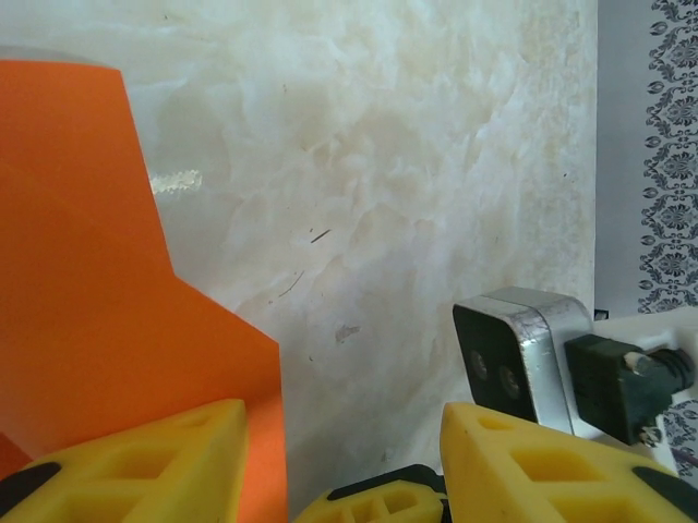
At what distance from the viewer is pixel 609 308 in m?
0.574

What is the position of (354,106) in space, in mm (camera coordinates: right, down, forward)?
(5, -60, 161)

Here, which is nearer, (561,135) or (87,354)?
(87,354)

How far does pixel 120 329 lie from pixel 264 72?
8.9cm

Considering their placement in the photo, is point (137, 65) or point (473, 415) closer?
point (473, 415)

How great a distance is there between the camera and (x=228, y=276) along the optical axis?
0.126 meters

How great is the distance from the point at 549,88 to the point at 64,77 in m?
0.337

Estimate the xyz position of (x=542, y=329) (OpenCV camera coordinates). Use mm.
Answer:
(50, 16, 106)

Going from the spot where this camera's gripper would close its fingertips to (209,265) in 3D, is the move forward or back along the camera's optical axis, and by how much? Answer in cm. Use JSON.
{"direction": "forward", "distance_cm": 2.7}

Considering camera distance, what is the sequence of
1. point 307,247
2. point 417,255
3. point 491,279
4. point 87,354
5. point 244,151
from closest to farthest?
point 87,354 → point 244,151 → point 307,247 → point 417,255 → point 491,279

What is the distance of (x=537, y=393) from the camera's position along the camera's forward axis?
10.6cm

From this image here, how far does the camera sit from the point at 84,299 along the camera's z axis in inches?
2.94

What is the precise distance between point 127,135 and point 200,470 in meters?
0.073

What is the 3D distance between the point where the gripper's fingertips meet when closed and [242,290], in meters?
0.054

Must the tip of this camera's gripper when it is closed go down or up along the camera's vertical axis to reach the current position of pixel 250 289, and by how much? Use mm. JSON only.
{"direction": "up", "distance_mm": 27}

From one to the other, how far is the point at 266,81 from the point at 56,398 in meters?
0.101

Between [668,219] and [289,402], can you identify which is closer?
[289,402]

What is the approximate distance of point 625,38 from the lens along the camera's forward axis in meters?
0.465

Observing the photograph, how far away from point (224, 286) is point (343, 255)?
52 millimetres

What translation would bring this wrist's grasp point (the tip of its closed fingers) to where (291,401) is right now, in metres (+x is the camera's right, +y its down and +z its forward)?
(-0.018, 0.013, 0.055)

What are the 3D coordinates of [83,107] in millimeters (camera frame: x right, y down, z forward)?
(-54, -33, 89)

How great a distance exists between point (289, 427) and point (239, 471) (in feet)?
0.211

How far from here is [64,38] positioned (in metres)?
0.090

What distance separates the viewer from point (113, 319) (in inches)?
3.03

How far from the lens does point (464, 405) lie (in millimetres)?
86

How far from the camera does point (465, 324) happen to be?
0.451 ft

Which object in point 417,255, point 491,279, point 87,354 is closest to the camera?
point 87,354
